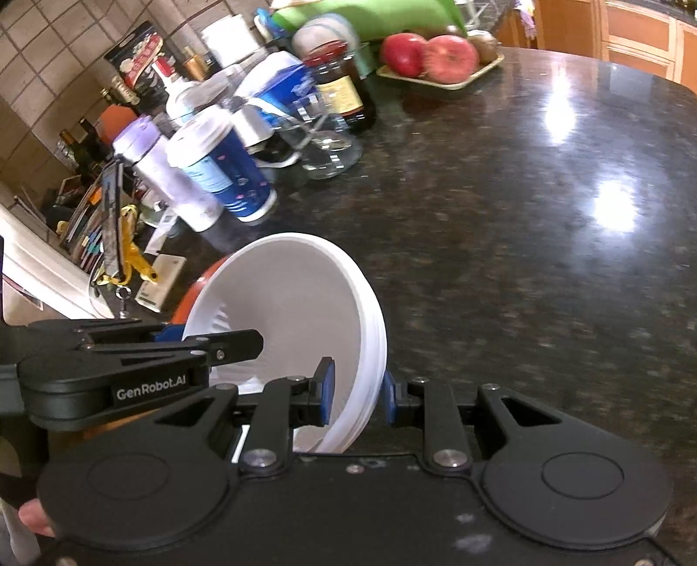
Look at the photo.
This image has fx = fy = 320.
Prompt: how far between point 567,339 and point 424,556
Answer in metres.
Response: 0.225

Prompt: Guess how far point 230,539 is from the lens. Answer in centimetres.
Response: 3.5

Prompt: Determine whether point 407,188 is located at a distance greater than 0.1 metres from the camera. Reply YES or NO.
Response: YES

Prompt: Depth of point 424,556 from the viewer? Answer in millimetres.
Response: 34

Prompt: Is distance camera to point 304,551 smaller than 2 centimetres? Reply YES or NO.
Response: NO

